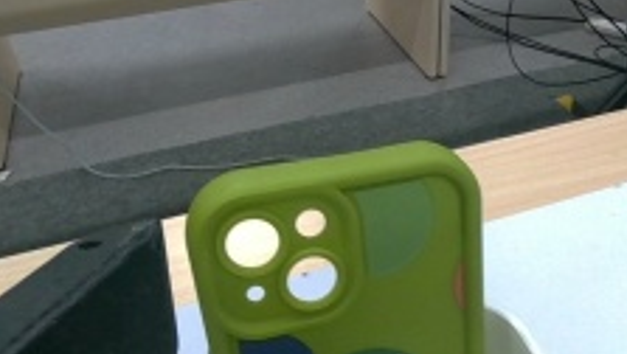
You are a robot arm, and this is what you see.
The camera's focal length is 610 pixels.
### depth check: the spot at pixel x=80, y=110 vs the spot at pixel x=566, y=200, which is farther
Tell me briefly.
Farther: the spot at pixel x=80, y=110

### depth from camera for the point at x=451, y=282
Answer in metres. Answer in a sentence.
The point at x=451, y=282 sits about 0.16 m away.

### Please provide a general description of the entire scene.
A green phone case with several round camera openings stands upright in the foreground, in front of a light wooden surface and a pale blue-white area. A dark object is at the lower left. Behind them are a grey fabric-like surface, light-coloured panels and a tangle of dark cables at the upper right.

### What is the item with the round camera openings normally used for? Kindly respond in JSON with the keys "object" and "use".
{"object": "phone case", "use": "protecting a mobile phone from scratches and impacts"}

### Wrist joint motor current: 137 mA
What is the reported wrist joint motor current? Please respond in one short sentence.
The reported wrist joint motor current is 137 mA.

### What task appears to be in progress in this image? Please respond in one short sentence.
The task is not certain, but it may involve approaching or handling the phone case.

